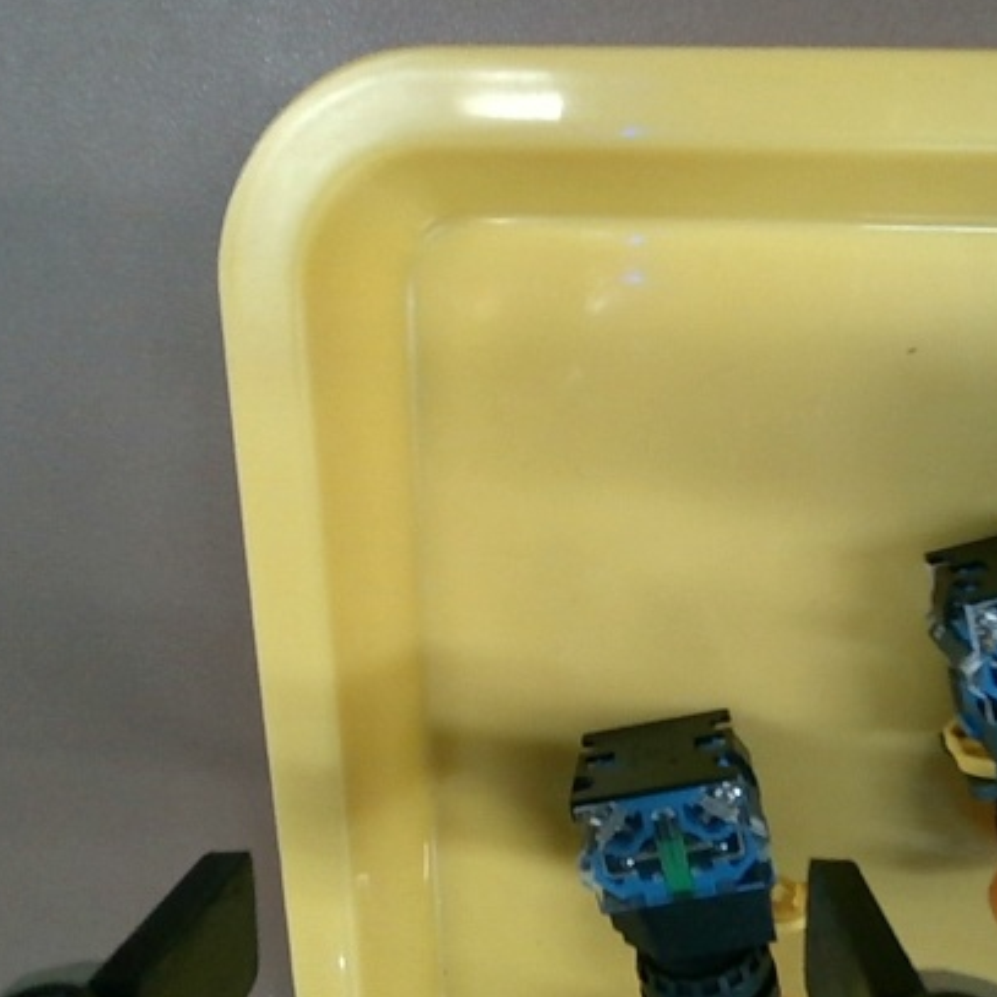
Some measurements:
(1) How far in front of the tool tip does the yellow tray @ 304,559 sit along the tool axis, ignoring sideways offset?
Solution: About 0.9 cm along the axis.
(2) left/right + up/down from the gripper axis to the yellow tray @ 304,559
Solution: The in-plane displacement from the gripper axis to the yellow tray @ 304,559 amounts to 4.1 cm left and 5.5 cm up.
